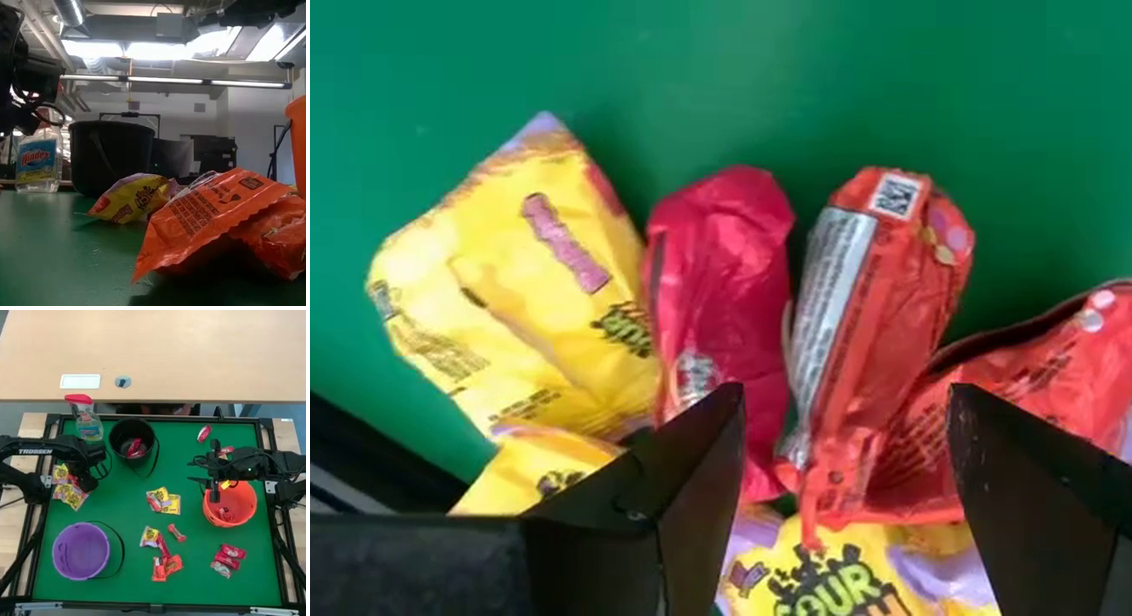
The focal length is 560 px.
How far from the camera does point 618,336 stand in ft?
0.439

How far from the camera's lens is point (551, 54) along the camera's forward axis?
0.397 feet

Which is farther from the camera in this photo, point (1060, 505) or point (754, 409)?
point (754, 409)

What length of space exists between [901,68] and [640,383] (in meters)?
0.094

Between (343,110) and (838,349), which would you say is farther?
(343,110)

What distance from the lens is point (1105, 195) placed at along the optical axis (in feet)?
0.357

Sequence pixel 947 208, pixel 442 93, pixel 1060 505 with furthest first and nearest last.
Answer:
1. pixel 442 93
2. pixel 947 208
3. pixel 1060 505

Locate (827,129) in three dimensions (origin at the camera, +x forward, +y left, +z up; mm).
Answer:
(115, -23, 38)

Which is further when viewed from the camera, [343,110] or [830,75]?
[343,110]

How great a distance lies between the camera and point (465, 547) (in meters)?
0.038

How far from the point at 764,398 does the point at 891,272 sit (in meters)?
0.040

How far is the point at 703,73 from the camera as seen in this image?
11.6 centimetres

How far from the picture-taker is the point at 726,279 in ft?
0.371

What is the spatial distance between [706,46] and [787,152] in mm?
27

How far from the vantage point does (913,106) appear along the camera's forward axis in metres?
0.110

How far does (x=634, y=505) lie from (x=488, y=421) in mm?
108

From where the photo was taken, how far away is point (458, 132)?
132 mm

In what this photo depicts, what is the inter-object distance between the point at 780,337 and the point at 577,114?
6.6 centimetres

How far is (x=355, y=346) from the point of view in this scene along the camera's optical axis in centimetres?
16.3

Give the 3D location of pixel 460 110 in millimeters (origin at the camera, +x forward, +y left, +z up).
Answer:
(130, 57, 44)

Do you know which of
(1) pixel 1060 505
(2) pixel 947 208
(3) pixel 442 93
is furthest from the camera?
(3) pixel 442 93

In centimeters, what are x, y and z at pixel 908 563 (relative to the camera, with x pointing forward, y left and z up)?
(12.6, -4.4, -6.1)

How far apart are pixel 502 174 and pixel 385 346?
0.074 metres
